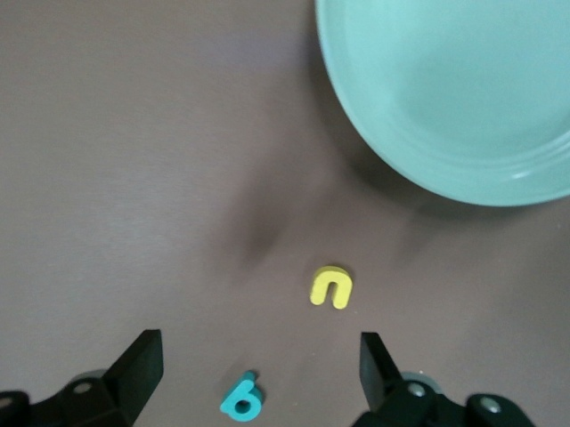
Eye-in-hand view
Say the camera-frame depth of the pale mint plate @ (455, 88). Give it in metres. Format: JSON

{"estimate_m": 0.184}

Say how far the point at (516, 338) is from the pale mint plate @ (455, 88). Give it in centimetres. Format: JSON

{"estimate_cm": 16.9}

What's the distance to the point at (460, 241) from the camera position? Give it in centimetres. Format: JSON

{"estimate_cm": 21.0}

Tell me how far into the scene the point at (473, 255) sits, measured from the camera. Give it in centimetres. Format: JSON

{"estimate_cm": 21.2}

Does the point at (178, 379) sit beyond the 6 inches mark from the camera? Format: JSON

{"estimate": true}

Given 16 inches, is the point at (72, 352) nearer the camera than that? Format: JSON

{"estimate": true}

